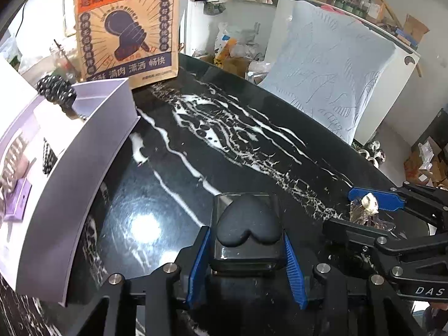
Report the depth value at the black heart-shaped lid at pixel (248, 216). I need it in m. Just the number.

0.100

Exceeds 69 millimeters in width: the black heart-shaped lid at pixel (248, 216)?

No.

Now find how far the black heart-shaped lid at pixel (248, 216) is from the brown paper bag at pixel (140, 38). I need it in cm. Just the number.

27.5

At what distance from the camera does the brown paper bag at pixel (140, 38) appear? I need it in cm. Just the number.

17.6

